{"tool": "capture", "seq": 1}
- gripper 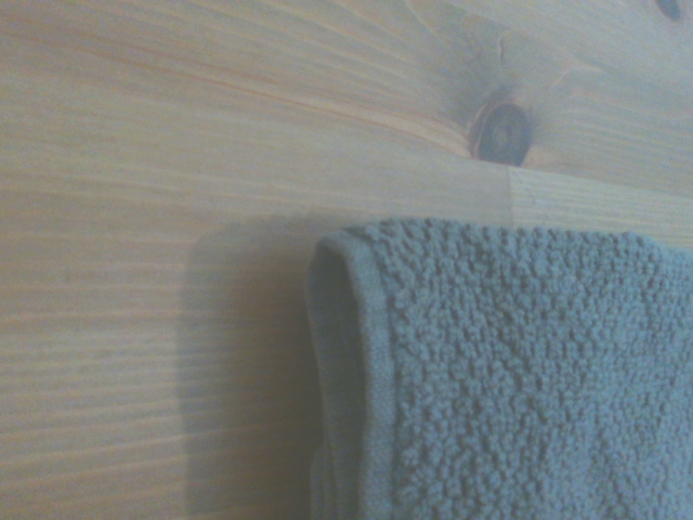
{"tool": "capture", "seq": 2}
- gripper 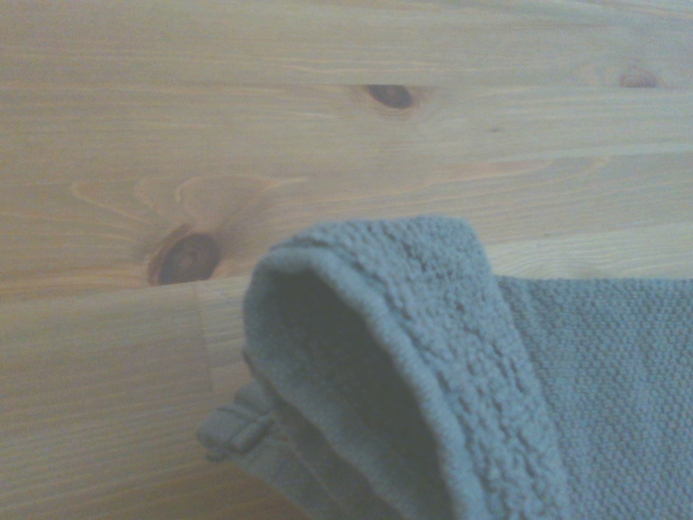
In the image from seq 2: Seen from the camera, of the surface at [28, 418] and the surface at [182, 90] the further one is the surface at [182, 90].
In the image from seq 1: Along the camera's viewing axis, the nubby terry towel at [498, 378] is 14.5cm out.
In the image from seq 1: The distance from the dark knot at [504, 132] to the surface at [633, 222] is 7.6cm.
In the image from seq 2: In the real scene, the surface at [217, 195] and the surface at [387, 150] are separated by 9.3cm, point to point.
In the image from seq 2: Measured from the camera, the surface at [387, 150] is 32.5cm away.
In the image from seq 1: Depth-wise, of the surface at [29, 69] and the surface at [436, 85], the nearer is the surface at [29, 69].
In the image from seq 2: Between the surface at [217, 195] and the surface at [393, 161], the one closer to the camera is the surface at [217, 195].
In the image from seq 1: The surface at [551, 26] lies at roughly 23.1cm from the camera.
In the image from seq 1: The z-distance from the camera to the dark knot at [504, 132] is 20.8cm.
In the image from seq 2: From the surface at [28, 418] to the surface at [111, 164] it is 10.3cm.
